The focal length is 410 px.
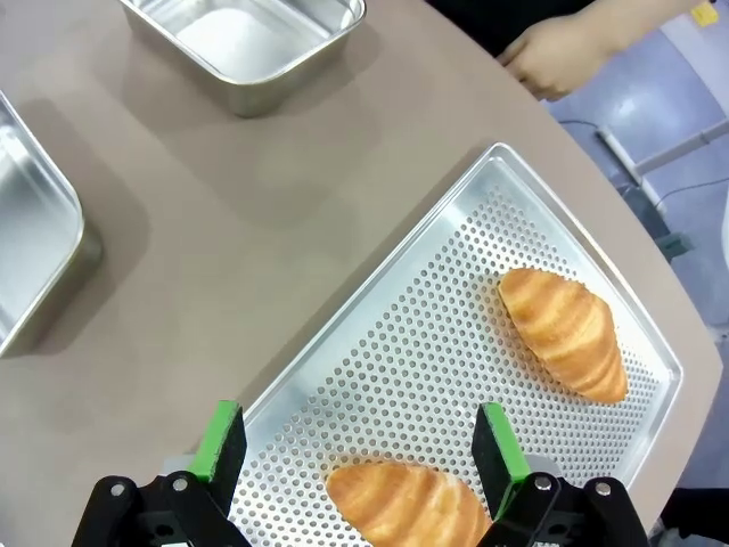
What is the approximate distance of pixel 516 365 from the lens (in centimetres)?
29.0

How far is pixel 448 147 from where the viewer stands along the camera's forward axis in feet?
0.99

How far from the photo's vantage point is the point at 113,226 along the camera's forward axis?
0.793 feet

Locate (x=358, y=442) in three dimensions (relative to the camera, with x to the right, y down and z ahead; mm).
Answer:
(-5, 106, 257)

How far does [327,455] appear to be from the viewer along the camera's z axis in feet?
0.83

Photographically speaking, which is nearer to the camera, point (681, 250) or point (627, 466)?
point (627, 466)

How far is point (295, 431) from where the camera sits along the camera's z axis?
0.819 feet

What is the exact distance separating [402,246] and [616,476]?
28.8 centimetres

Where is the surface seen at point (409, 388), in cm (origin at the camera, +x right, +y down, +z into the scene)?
(2.9, 7.2, 27.0)

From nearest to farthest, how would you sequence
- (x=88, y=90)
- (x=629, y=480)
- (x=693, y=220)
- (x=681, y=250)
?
(x=88, y=90)
(x=629, y=480)
(x=681, y=250)
(x=693, y=220)

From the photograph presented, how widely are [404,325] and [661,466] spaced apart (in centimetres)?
32.4

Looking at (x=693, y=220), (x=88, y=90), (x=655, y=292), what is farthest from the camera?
(x=693, y=220)

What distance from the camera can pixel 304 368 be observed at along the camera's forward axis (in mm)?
256

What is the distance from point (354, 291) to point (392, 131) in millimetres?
123

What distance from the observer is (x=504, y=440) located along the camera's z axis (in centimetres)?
11.0

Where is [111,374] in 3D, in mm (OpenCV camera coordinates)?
(-166, 61, 229)

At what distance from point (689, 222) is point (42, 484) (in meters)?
2.24

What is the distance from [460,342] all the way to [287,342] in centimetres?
11.9

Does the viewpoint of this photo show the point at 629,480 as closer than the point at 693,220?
Yes

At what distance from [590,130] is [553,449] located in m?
1.66

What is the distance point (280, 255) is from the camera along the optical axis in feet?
0.87

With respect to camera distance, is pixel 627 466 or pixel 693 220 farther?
pixel 693 220

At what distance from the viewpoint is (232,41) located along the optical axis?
277 mm
